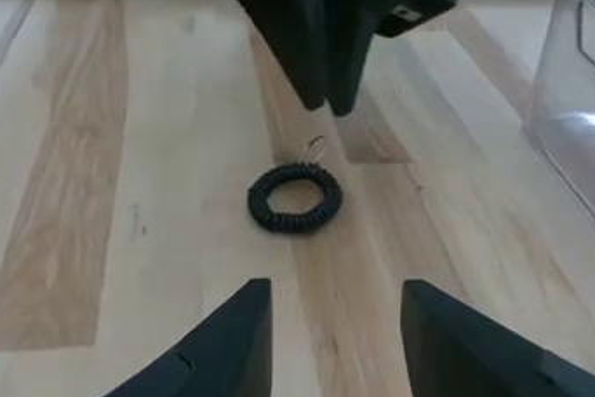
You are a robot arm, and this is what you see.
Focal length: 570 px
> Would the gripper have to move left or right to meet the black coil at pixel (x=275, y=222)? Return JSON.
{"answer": "left"}
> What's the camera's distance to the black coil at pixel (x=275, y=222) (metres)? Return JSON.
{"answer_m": 0.28}
